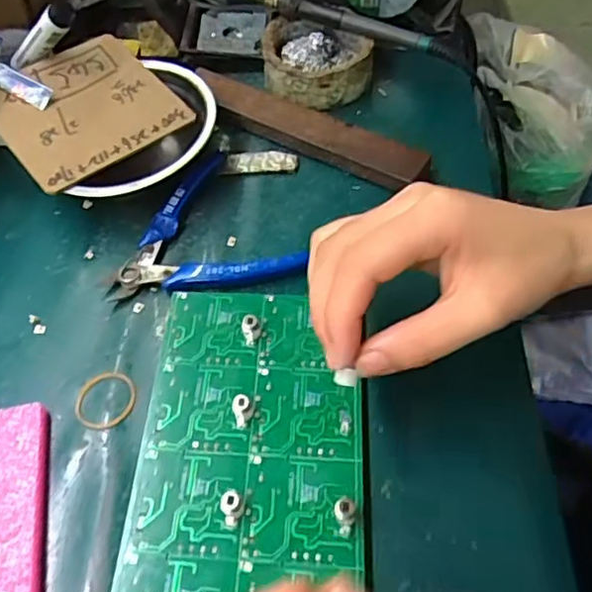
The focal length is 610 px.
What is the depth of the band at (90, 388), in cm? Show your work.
Edges: (75, 400), (136, 400)
Real size: about 3.2 cm
Size in pixels = 136 - 75 = 61 px
Depth = focal length * real size / size in pixels = 610 * 3.2 / 61 = 32.0 cm
